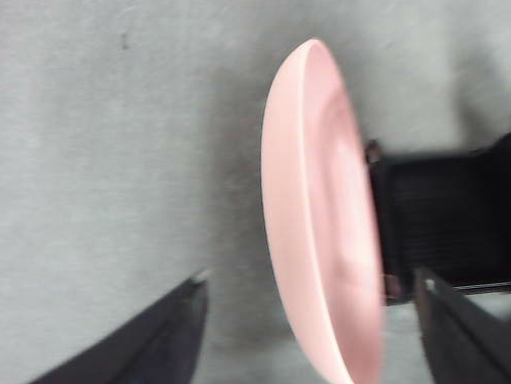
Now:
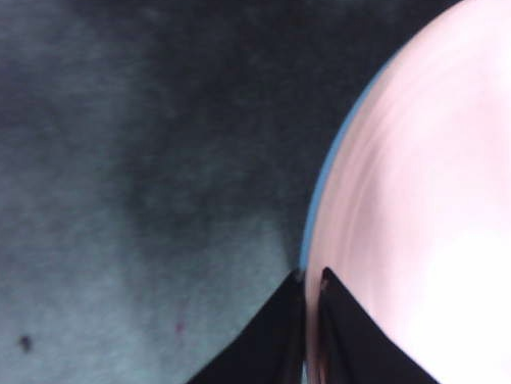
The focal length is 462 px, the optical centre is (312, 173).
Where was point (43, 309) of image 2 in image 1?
out of view
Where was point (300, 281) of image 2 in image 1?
on the gripper
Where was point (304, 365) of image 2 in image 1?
on the gripper
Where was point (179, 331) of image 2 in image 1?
out of view
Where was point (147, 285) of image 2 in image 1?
out of view
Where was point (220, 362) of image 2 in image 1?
on the gripper
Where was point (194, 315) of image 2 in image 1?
out of view
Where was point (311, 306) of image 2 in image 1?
on the gripper
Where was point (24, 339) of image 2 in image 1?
out of view
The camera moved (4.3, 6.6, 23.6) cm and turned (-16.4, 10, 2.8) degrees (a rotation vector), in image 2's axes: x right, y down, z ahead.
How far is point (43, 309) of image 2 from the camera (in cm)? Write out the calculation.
In image 1: out of view, so can't triangulate
Depth ≈ 13.7 cm
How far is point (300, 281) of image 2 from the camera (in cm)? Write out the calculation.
In image 1: it moves with the camera, so can't triangulate
Depth ≈ 11.2 cm
